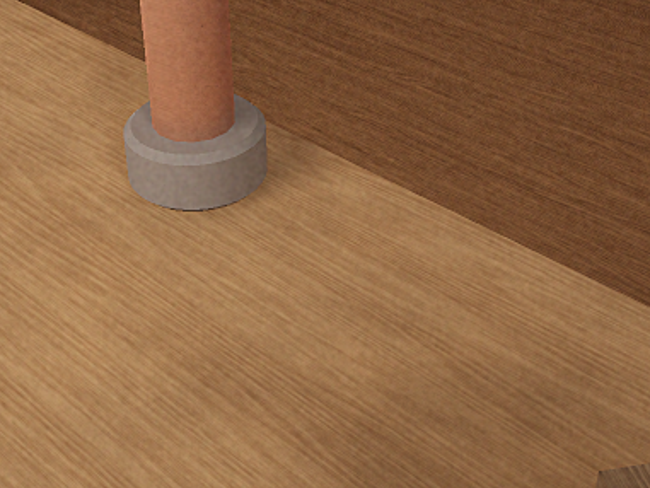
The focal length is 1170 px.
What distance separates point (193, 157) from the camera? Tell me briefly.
About 582 mm from the camera.
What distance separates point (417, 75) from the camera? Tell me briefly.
About 2640 mm from the camera.
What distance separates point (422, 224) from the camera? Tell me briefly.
About 594 mm from the camera.
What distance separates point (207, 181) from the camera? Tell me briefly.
About 589 mm from the camera.
